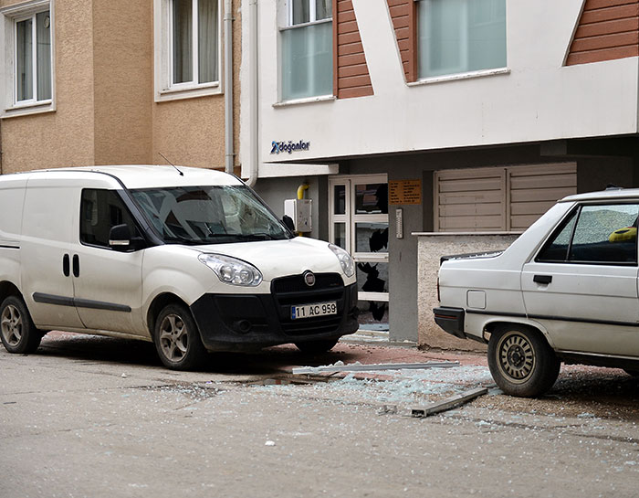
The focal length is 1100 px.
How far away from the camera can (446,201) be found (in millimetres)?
15664

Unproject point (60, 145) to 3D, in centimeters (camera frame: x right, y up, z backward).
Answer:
(-475, 189, -2011)

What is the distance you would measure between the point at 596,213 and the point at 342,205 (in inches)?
351

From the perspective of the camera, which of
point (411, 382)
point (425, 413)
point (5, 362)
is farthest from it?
point (5, 362)

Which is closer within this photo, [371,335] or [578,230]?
[578,230]

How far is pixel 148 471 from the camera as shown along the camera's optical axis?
627 cm

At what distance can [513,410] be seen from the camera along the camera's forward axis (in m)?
8.36

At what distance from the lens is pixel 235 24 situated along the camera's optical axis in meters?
18.2

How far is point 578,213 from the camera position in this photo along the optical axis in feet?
28.3

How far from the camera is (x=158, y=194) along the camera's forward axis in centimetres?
1166

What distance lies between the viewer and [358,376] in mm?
10109

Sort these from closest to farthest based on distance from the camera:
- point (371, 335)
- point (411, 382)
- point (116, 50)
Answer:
1. point (411, 382)
2. point (371, 335)
3. point (116, 50)

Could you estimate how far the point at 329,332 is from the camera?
11.0m

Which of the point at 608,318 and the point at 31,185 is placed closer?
the point at 608,318

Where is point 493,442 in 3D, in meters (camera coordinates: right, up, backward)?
(1.13, -1.26, -7.15)

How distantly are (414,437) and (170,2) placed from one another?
1409 cm

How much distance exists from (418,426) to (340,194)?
9698 millimetres

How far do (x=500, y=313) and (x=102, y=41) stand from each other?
1241 cm

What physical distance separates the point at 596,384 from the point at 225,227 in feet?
13.7

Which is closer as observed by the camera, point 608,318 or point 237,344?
point 608,318

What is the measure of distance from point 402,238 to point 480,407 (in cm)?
753

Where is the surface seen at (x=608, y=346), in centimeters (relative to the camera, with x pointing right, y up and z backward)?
(215, -73, -816)

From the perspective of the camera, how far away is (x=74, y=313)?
1196 centimetres
